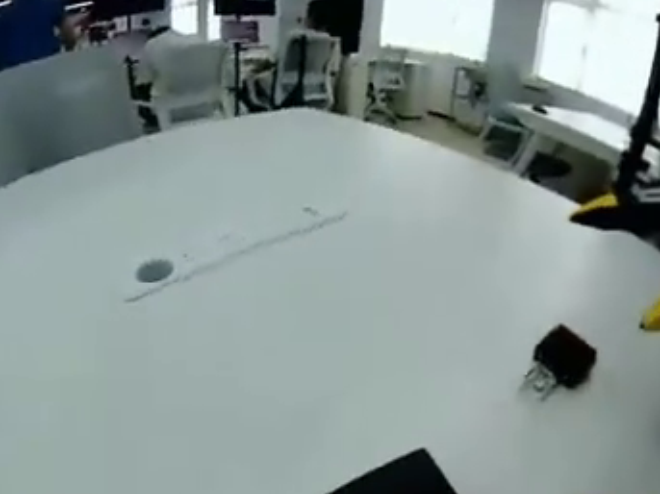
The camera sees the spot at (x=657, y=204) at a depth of 25.5 cm.
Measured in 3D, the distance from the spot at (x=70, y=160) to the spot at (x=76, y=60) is 27.6 cm.
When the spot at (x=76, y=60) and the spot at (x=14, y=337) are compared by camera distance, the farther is the spot at (x=76, y=60).
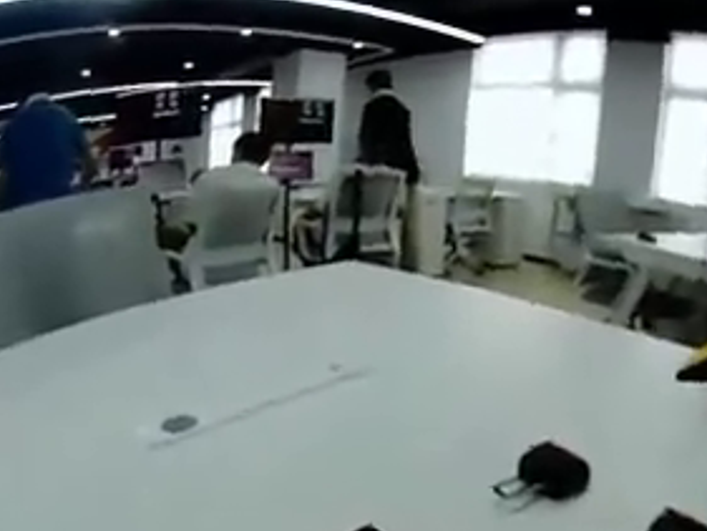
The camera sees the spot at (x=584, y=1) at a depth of 411.5 cm.
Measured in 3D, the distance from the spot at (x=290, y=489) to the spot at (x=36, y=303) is 87.4 cm.
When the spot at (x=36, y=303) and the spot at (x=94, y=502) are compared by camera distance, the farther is the spot at (x=36, y=303).
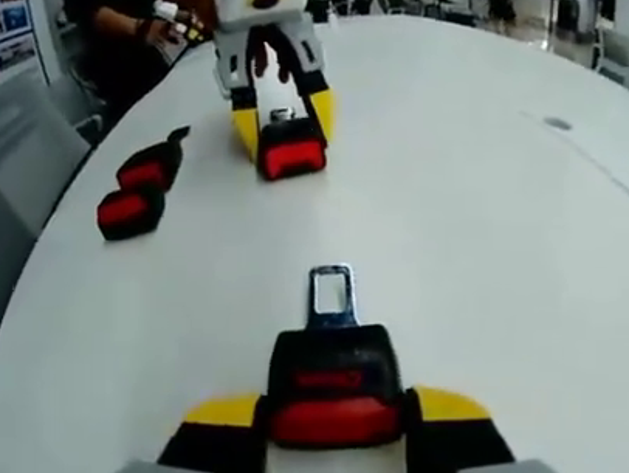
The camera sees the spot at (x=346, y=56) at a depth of 59.8 cm.
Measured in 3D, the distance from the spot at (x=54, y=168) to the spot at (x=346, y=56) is 56.6 cm.
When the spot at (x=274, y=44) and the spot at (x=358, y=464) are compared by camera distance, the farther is the spot at (x=274, y=44).
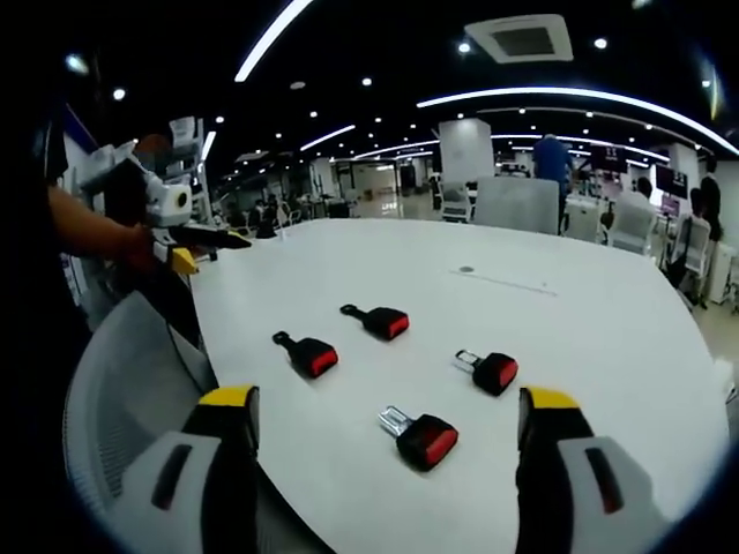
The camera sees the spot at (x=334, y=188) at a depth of 620.1 cm.
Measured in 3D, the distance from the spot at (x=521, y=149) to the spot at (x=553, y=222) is 599.5 cm.
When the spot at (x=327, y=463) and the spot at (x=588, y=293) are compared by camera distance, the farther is the spot at (x=588, y=293).
